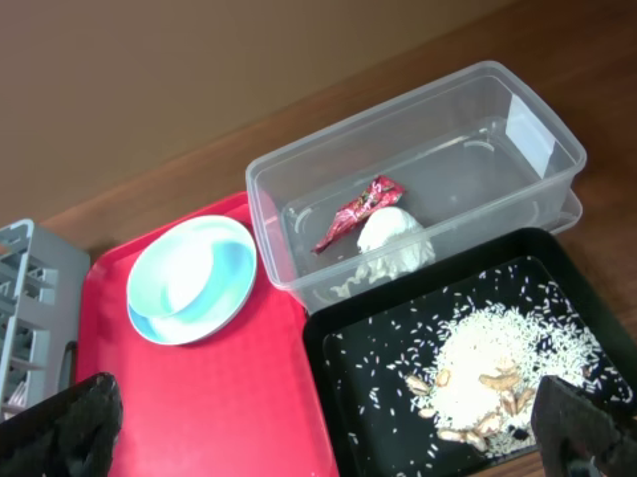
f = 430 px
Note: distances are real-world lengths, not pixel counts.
Can you measure pixel <279, 433> to pixel <183, 84>?

50.2 centimetres.

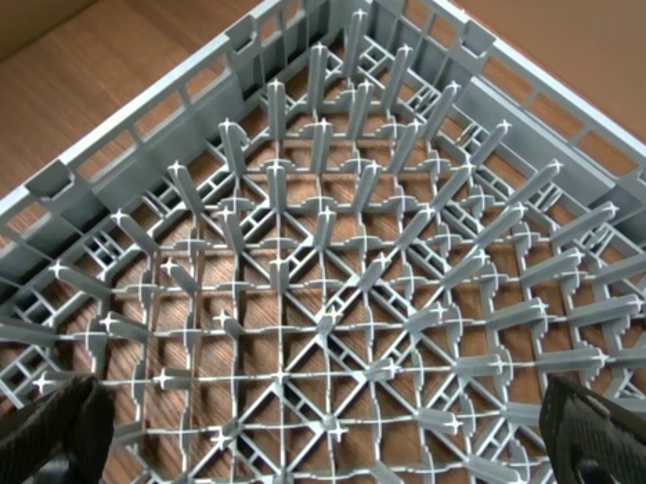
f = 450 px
Can you measure pixel <38, 15> to pixel <468, 386>?

57.1 centimetres.

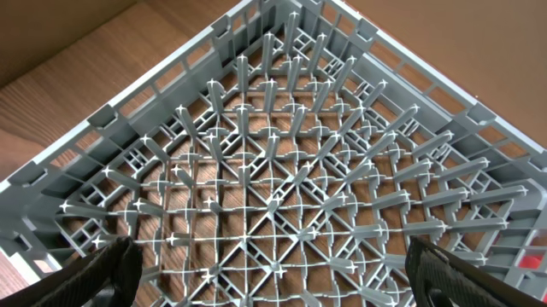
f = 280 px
Can you measure pixel <455, 29> to pixel <392, 82>?

23.6 centimetres.

